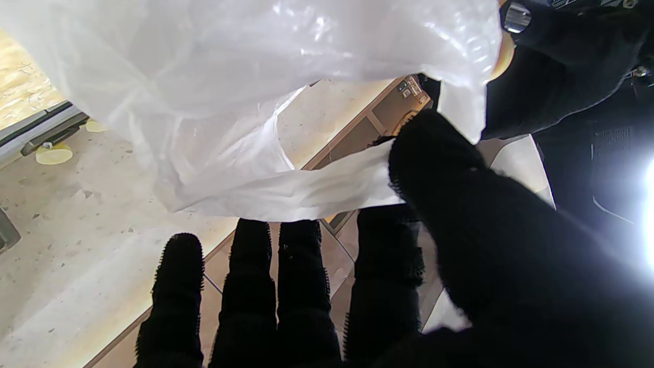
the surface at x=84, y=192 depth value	43.2 centimeters
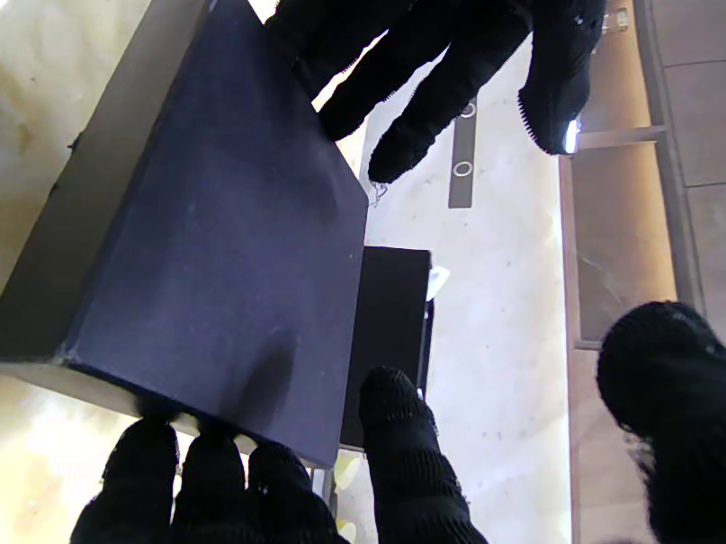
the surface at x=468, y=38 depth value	19.9 centimeters
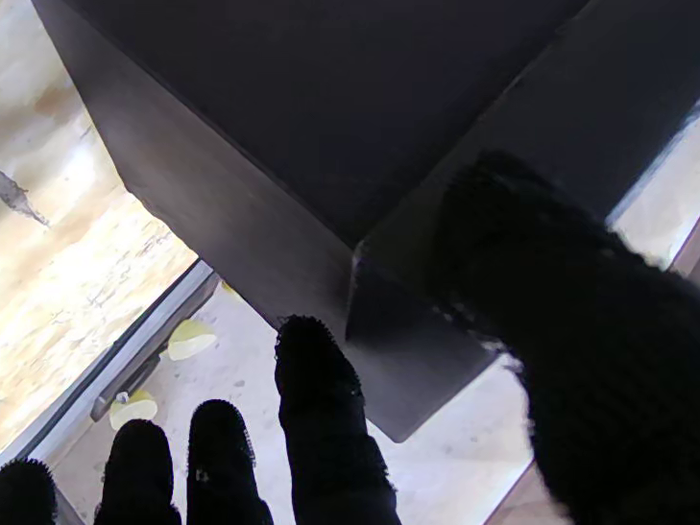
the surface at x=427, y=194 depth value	11.0 centimeters
